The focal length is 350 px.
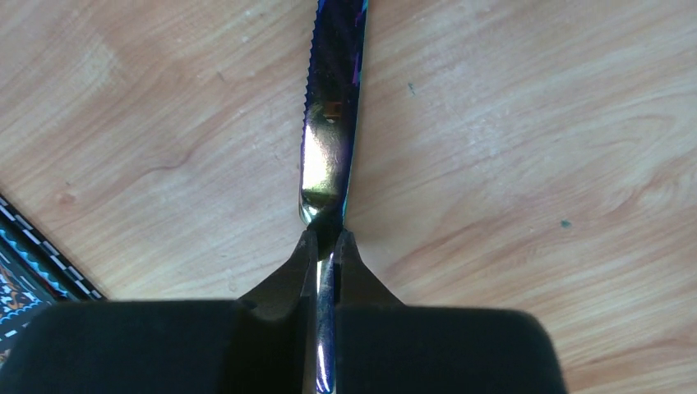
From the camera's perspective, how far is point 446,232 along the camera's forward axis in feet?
0.477

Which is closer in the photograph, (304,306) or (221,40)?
(304,306)

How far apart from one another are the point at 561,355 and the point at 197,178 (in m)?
0.185

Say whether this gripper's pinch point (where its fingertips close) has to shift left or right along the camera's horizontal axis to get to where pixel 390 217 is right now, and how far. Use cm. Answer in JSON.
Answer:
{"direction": "right", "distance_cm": 2.5}

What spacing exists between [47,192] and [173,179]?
63 millimetres

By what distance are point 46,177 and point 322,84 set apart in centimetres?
13.2

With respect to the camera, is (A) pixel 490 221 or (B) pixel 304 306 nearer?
(B) pixel 304 306

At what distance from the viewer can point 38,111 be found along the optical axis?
0.467 feet

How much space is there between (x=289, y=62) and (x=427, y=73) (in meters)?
0.048

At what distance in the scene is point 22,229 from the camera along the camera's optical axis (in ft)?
0.531

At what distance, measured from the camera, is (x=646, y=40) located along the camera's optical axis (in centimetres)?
11.1

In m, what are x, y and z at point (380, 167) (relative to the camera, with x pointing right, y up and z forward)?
(0.014, 0.010, 0.137)

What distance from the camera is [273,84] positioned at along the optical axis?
5.06 inches

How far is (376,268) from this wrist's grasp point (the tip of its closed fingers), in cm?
2.4

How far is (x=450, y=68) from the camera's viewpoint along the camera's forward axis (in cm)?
12.0

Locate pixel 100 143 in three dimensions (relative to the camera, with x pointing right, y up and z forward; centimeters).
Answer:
(-10.1, 2.1, 14.5)

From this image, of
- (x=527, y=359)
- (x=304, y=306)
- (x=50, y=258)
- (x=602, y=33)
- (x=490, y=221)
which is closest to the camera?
(x=527, y=359)

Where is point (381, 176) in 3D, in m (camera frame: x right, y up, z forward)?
(0.014, 0.007, 0.139)

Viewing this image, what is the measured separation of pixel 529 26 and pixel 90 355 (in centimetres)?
13.5

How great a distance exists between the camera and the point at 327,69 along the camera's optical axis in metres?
0.121

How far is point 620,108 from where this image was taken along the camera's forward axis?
0.120 meters

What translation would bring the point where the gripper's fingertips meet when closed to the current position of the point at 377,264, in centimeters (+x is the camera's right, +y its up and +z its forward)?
(2.0, -1.1, 0.6)

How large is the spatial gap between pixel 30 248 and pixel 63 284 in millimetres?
22

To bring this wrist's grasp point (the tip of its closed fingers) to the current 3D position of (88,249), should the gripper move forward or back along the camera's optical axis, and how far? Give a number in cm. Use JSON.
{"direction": "forward", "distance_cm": 2.0}

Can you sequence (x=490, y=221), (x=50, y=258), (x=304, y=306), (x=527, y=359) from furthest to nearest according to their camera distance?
(x=50, y=258), (x=490, y=221), (x=304, y=306), (x=527, y=359)

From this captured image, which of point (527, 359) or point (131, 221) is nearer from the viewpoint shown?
point (527, 359)

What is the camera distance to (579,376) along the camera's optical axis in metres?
0.170
